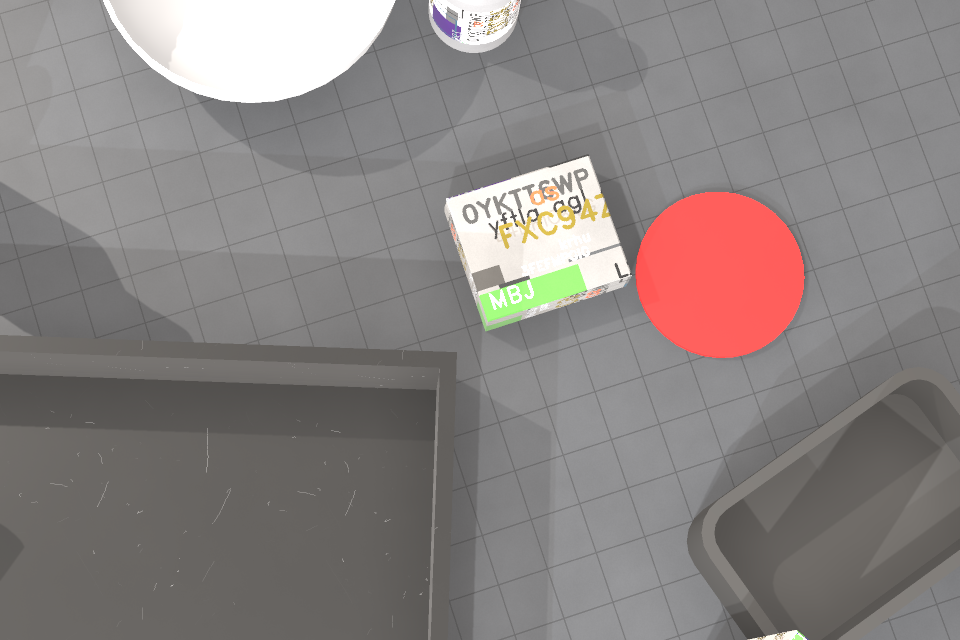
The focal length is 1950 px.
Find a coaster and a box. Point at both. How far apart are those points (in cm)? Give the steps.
Coaster: pixel (719, 274), depth ≈ 111.5 cm
Box: pixel (537, 242), depth ≈ 108.7 cm
Difference in the image plane ≈ 10.6 cm
Depth difference = 111.5 - 108.7 = 2.8 cm
Straight-line distance = √(difference in the image plane² + depth difference²) = √(10.6² + 2.8²) = 11.0 cm
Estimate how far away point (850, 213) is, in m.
1.13
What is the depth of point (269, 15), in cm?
113.2
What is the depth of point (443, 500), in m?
1.01
